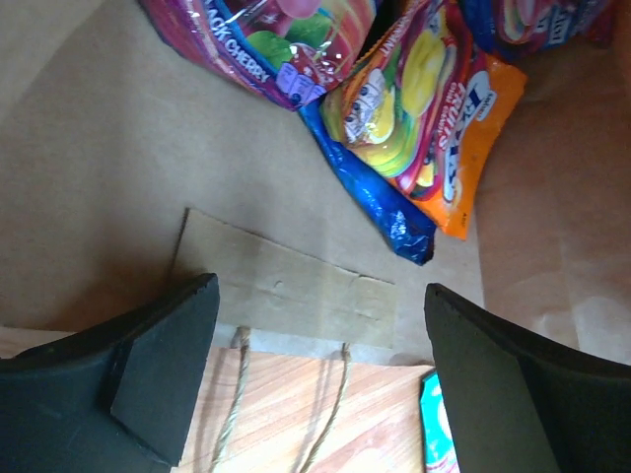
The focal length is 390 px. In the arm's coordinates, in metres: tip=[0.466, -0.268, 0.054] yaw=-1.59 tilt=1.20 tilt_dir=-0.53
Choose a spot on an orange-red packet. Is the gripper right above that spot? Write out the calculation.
Orange-red packet: pixel (421, 110)
Going straight down, the gripper lands at: (261, 284)
Error right in the picture ≈ 0.079 m
Error up in the picture ≈ 0.098 m
Picture right, in the arm's axes = (cos(yaw), sin(yaw)) = (cos(-1.59), sin(-1.59)) = (-0.019, -1.000)
Picture up, in the arm's axes = (-sin(yaw), cos(yaw)) = (1.000, -0.019)
Move = error right · picture right + error up · picture up = 0.079 · (-0.019, -1.000) + 0.098 · (1.000, -0.019) = (0.096, -0.081) m
Target = tip + move = (0.466, -0.268) + (0.096, -0.081) = (0.562, -0.349) m
Length of the move = √(0.096² + (-0.081)²) = 0.126 m
Lined up (within 0.02 m)? 0.126 ≥ 0.02, so no
